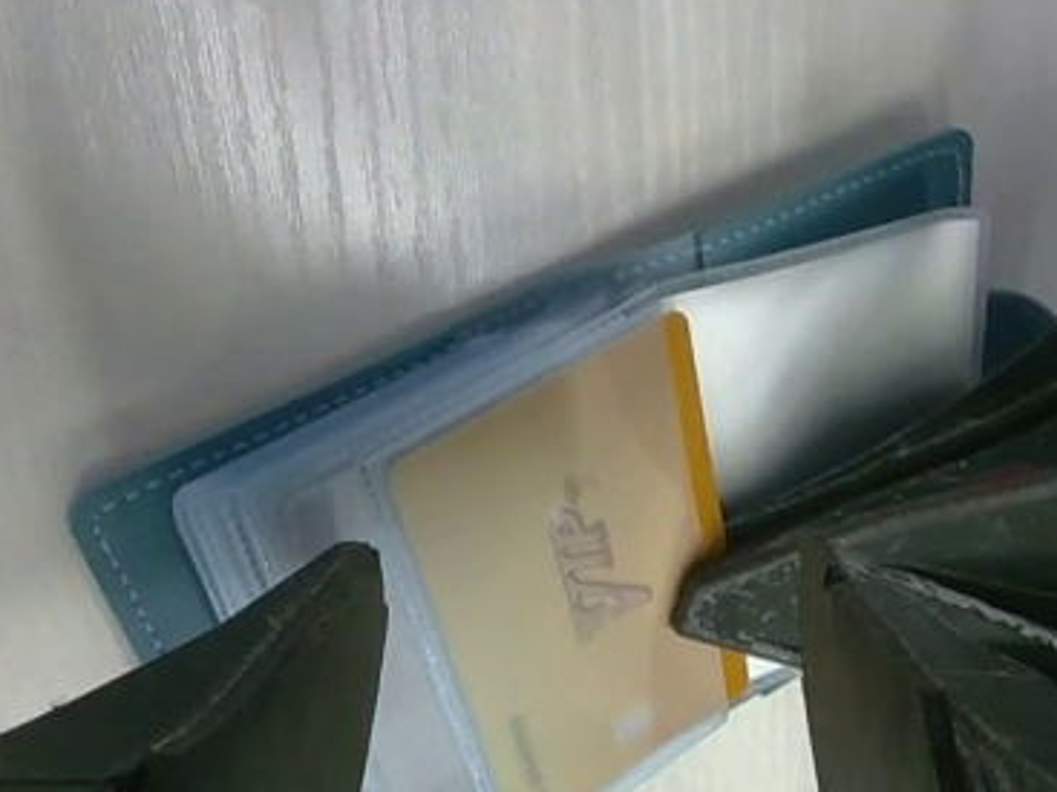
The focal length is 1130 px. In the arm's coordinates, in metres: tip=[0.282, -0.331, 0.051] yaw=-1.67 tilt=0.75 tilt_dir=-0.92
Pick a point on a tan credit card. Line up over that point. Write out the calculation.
Tan credit card: pixel (560, 516)
Spot straight below the gripper: (499, 505)
Error right in the picture ~ 0.010 m
Error up in the picture ~ -0.004 m
Picture right, in the arm's axes = (cos(yaw), sin(yaw)) = (cos(-1.67), sin(-1.67)) = (-0.099, -0.995)
Picture up, in the arm's axes = (-sin(yaw), cos(yaw)) = (0.995, -0.099)
Move = error right * picture right + error up * picture up = 0.010 * (-0.099, -0.995) + (-0.004) * (0.995, -0.099) = (-0.005, -0.010) m
New position = tip + move = (0.282, -0.331) + (-0.005, -0.010) = (0.277, -0.341) m
Distance to move = sqrt((-0.005)**2 + (-0.010)**2) = 0.011 m
Lined up already (within 0.02 m)? 0.011 < 0.02, so yes
